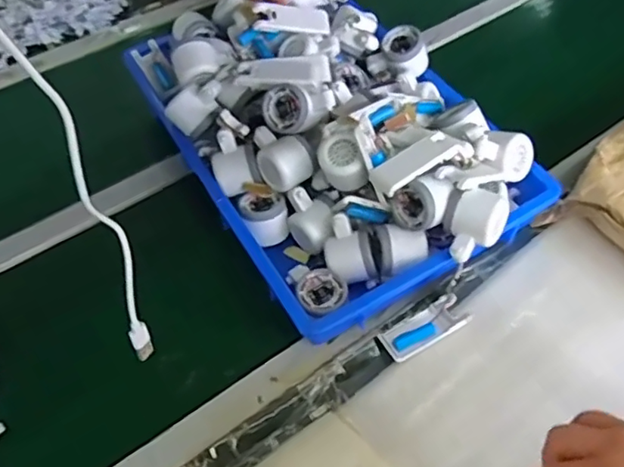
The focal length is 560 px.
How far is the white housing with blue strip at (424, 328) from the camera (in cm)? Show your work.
Edge pixels: (391, 358), (467, 312)
Actual span ≈ 10.1 cm
Span in pixels = √((467 − 391)² + (358 − 312)²) = 89 px
Distance = focal length × actual span / span in pixels = 560 × 10.1 / 89 = 63.6 cm
